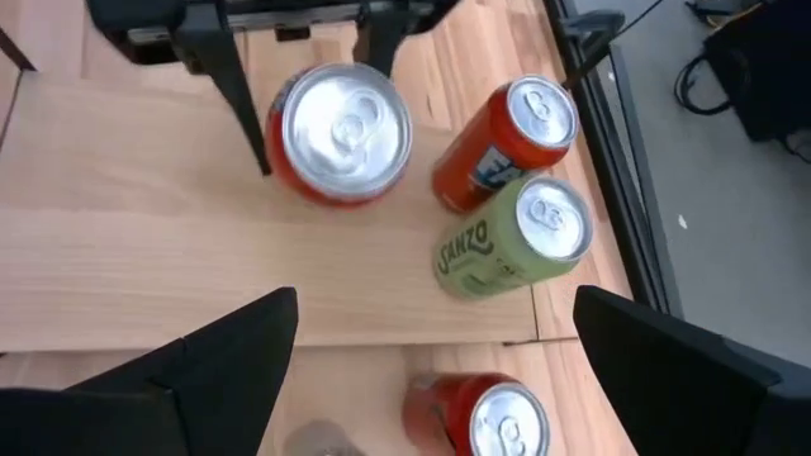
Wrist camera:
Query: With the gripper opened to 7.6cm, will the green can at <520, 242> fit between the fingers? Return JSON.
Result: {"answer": true}
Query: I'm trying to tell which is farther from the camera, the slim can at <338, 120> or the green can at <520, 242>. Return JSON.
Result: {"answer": "green can"}
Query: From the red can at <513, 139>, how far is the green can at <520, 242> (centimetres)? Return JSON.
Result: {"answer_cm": 7.0}
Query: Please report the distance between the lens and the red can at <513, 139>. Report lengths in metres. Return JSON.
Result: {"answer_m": 0.263}
